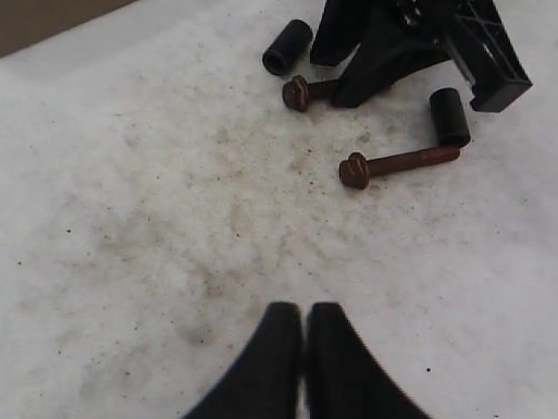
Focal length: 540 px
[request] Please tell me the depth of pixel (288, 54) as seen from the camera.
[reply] 308 millimetres
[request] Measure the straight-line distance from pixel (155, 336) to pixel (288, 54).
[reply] 172 millimetres
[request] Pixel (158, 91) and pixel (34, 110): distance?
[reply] 63 millimetres
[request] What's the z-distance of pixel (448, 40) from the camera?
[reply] 239 millimetres
